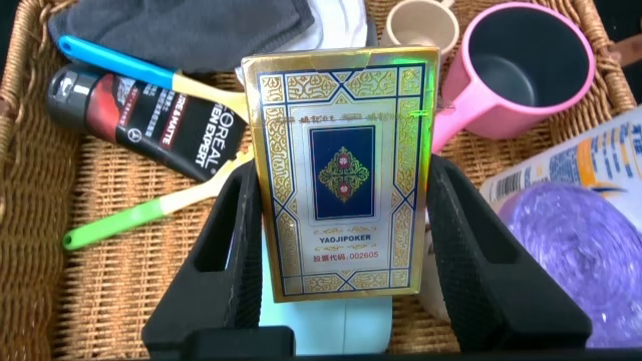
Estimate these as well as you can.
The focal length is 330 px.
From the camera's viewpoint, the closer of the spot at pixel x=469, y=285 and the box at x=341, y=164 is the spot at pixel x=469, y=285.
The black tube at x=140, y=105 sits 23 cm from the camera.
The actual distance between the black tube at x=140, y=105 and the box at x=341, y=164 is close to 19 cm.
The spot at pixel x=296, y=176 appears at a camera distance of 11 cm.
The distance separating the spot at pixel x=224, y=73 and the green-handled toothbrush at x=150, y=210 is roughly 12 cm.
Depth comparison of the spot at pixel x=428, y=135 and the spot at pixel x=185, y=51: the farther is the spot at pixel x=185, y=51.
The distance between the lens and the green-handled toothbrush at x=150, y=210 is 23 cm.
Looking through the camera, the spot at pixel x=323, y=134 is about 10 cm away.
